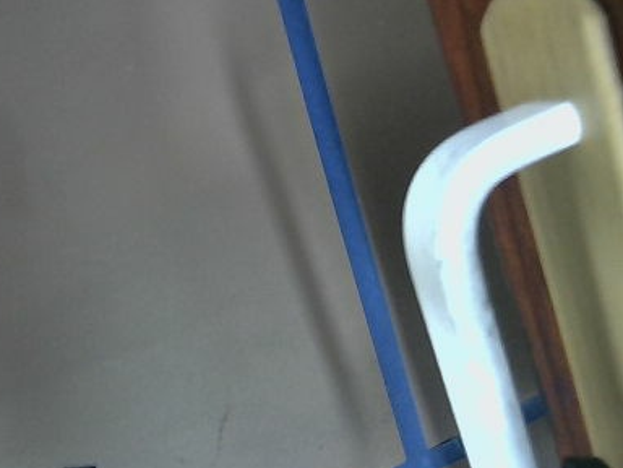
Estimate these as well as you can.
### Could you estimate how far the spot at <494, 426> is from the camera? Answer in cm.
about 13.3 cm

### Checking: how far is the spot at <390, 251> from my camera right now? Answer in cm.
about 28.9 cm

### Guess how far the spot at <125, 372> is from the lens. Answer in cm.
about 25.4 cm

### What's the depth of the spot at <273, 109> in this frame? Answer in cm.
about 26.4 cm

